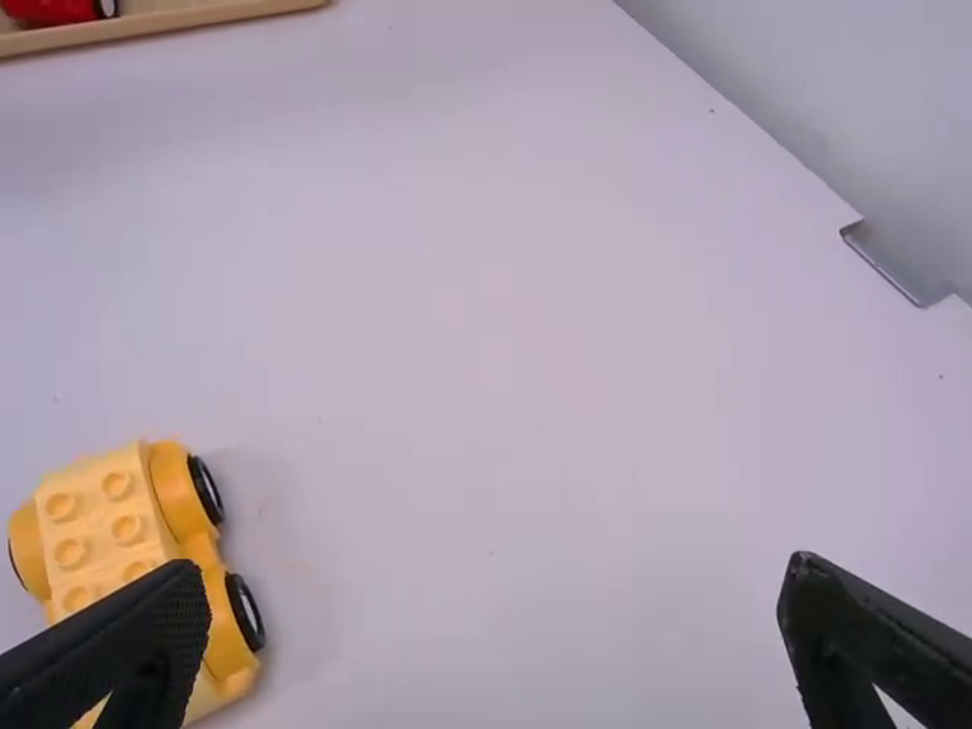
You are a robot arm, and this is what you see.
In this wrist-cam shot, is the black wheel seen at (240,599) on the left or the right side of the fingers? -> Left
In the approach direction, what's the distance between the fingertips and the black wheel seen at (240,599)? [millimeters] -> ~69 mm
